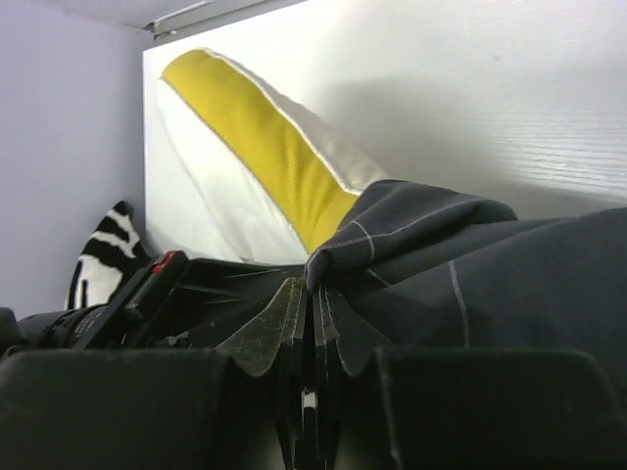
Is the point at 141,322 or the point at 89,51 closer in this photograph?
the point at 141,322

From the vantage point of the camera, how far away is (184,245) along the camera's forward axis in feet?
2.156

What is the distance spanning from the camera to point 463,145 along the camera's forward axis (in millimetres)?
330

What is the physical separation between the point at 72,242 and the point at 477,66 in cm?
77.0

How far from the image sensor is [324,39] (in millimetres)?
416

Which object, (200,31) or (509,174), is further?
(200,31)

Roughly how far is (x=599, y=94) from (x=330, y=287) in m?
0.269

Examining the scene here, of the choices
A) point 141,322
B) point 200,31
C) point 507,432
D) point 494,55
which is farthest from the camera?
point 200,31

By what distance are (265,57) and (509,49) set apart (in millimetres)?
291

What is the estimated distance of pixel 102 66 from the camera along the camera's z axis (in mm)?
726

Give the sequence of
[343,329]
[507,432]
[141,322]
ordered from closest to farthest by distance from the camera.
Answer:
[507,432]
[343,329]
[141,322]

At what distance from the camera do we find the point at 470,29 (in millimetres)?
316

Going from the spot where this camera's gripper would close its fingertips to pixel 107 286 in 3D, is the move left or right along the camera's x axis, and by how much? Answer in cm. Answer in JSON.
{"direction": "left", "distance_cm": 33.1}

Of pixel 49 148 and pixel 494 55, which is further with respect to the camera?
pixel 49 148

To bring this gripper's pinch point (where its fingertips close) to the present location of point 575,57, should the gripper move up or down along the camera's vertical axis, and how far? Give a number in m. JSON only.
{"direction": "up", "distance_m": 0.150}

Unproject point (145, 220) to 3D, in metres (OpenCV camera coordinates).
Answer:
(-0.325, -0.032, 0.749)

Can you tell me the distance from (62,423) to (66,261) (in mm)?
864

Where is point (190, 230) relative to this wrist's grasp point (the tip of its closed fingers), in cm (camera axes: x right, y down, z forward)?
(-19.8, -2.9, 48.7)

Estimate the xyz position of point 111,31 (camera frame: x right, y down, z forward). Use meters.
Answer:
(-0.384, -0.394, 0.724)

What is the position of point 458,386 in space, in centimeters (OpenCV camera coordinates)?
(1.2, 1.2, 3.1)

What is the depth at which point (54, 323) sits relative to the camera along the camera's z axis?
0.242m

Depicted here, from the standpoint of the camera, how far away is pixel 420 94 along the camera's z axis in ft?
1.150

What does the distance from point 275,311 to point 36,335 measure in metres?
0.216

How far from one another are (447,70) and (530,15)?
0.070m

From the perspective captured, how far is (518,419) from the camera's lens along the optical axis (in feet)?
0.096

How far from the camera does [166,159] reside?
0.665m

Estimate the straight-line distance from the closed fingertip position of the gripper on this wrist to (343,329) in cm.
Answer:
6.0
